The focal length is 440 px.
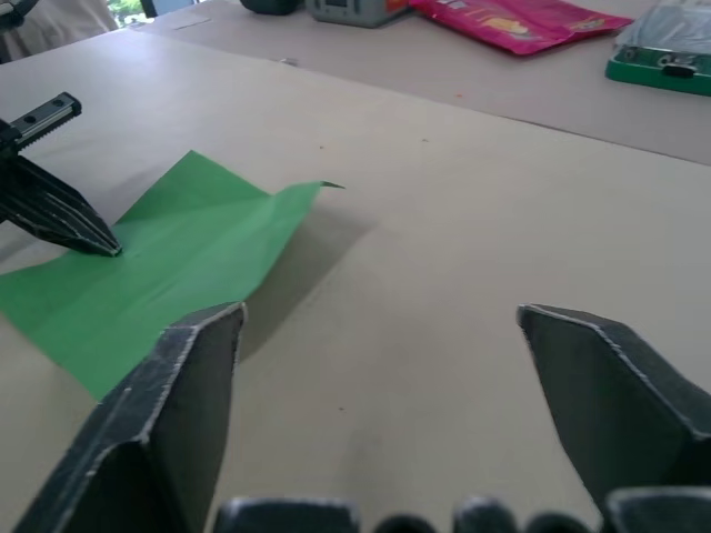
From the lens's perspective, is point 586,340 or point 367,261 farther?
point 367,261

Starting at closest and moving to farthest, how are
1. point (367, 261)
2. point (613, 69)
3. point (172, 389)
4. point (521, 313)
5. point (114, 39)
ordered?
point (172, 389)
point (521, 313)
point (367, 261)
point (613, 69)
point (114, 39)

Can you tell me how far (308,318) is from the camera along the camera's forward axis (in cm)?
20.0

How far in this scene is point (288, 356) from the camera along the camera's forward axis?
18.6 centimetres

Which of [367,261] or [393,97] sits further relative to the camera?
[393,97]

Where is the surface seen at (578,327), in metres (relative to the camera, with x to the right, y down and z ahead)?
(0.041, 0.012, 0.079)

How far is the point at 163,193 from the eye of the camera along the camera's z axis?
27.3cm

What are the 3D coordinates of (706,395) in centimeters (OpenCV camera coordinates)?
(5.0, 1.9, 6.1)

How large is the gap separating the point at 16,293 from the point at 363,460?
0.214 meters

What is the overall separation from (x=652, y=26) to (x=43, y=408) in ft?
1.670

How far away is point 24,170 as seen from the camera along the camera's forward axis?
23.3 centimetres

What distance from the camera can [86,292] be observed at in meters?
0.230

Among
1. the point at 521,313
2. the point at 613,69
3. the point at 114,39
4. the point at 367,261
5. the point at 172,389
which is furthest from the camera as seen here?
the point at 114,39

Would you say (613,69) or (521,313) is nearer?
(521,313)

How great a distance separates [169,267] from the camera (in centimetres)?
23.5

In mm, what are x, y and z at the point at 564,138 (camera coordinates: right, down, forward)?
(140, -84, 288)

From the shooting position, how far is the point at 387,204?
9.94 inches

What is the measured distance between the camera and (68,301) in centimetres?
22.7

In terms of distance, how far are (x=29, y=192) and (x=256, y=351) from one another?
16.0 centimetres

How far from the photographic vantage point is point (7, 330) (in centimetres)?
22.2

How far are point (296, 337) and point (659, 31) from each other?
403 mm

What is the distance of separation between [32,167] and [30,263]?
2.45 inches

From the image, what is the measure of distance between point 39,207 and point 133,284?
0.068m
